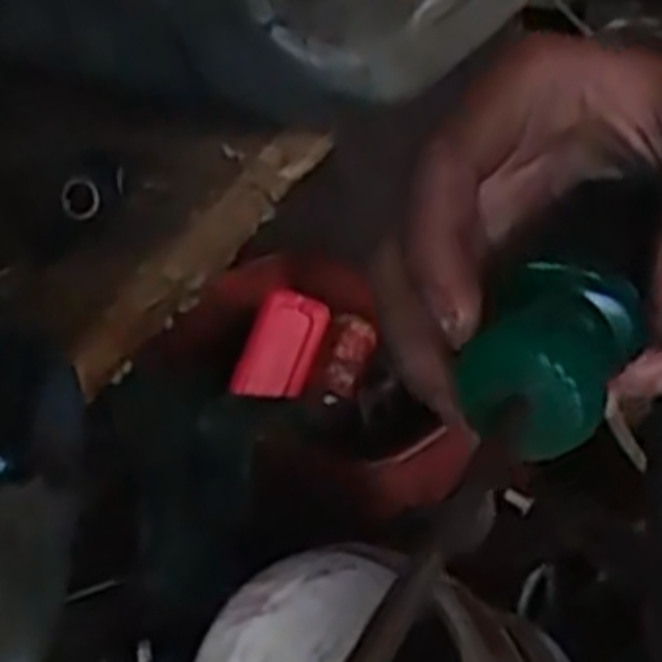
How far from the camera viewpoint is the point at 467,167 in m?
0.28

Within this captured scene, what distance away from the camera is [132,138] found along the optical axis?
70.9 centimetres

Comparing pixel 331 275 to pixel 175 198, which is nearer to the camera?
pixel 175 198

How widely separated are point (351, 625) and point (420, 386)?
24.26 inches

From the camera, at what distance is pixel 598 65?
29.8 cm

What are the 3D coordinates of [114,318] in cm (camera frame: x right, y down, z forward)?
(-10.2, -0.6, 59.5)

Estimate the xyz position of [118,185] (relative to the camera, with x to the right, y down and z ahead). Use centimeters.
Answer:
(-11.0, -7.5, 64.8)

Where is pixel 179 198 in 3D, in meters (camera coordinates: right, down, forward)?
(-0.079, -0.069, 0.656)

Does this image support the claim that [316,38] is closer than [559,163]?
No

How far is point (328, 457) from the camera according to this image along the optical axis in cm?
98.1

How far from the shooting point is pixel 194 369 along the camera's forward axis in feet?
3.35

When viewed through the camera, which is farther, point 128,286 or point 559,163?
point 128,286

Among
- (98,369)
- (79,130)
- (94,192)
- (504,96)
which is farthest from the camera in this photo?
(79,130)

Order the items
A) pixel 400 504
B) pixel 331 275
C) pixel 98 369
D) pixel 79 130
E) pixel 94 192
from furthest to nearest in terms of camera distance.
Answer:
pixel 331 275
pixel 400 504
pixel 79 130
pixel 94 192
pixel 98 369

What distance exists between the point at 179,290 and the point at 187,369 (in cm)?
40.0

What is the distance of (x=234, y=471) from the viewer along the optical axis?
3.224ft

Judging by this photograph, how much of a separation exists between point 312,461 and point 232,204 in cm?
36.2

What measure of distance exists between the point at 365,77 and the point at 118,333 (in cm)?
17.8

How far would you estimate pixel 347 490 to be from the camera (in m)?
0.96

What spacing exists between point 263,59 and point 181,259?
0.15m

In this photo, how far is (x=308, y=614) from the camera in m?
0.82

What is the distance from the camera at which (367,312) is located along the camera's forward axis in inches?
45.81

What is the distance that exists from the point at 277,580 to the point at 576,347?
546 mm
